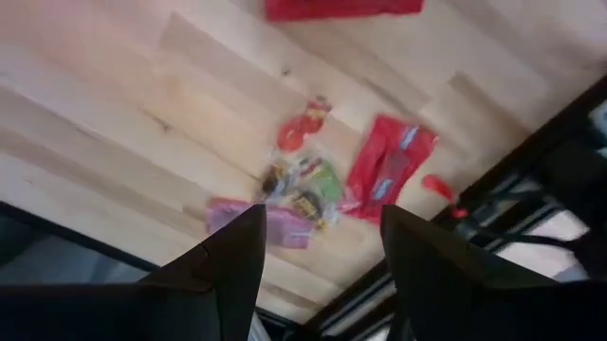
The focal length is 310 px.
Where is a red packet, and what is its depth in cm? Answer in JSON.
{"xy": [396, 150], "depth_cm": 27.3}
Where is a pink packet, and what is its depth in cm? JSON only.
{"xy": [289, 227], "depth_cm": 32.9}
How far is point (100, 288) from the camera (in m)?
0.035
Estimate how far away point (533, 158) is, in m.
0.259
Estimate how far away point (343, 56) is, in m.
0.233
